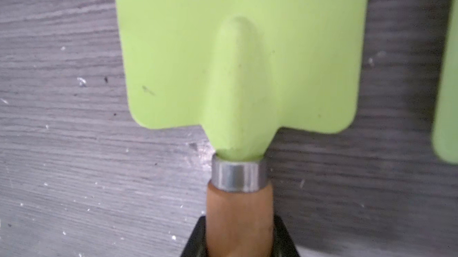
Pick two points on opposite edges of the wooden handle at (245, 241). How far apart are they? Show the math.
True span ≈ 2.1 cm
Edges: (206, 241), (272, 241)
Apparent span = 272 − 206 = 66 px
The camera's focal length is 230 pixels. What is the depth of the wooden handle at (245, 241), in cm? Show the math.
Distance = focal length × true span / apparent span = 230 × 2.1 / 66 = 7.3 cm
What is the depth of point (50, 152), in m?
0.125
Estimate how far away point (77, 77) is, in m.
0.103
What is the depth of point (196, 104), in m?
0.077
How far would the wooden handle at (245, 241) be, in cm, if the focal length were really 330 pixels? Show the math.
Distance = focal length × true span / apparent span = 330 × 2.1 / 66 = 10.5 cm
